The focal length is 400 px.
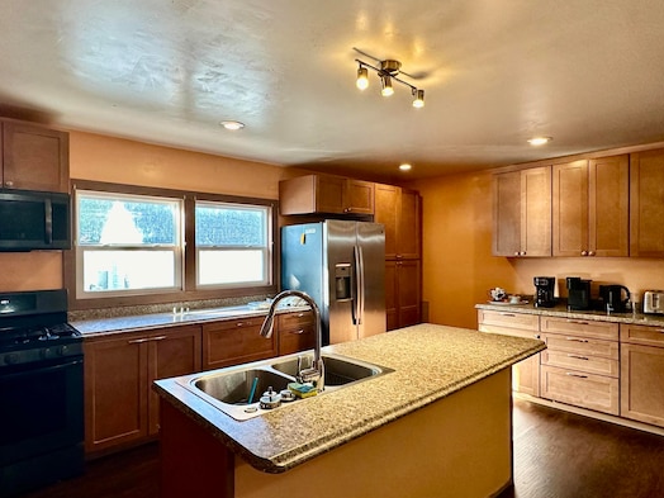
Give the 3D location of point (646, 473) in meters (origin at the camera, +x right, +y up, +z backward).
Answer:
(2.03, -1.45, -2.63)

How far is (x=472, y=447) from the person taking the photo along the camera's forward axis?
2161 mm

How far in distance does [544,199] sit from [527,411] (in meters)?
2.03

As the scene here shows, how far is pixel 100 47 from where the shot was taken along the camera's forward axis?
6.08 ft

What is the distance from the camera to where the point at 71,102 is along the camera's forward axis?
2530 mm

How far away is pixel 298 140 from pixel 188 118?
3.12 ft

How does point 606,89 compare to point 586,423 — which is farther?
point 586,423

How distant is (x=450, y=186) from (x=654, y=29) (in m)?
3.40

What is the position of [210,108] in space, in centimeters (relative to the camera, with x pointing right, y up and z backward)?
(-81, 93, -268)

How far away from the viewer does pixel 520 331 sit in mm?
3900

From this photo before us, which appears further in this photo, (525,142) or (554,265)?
(554,265)

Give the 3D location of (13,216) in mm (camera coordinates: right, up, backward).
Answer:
(-2103, 217, -2624)

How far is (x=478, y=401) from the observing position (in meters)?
2.22

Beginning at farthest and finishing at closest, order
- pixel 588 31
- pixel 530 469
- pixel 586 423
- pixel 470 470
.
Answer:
pixel 586 423 > pixel 530 469 > pixel 470 470 > pixel 588 31

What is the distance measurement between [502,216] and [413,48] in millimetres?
2908

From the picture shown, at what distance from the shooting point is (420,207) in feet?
17.9

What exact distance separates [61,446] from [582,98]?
3910 mm

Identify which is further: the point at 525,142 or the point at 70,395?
the point at 525,142

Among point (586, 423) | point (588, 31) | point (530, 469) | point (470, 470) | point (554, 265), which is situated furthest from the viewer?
point (554, 265)

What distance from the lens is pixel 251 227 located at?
433 cm

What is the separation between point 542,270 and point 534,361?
3.53 ft

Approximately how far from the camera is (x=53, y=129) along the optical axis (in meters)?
2.83

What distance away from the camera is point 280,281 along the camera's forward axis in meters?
4.46
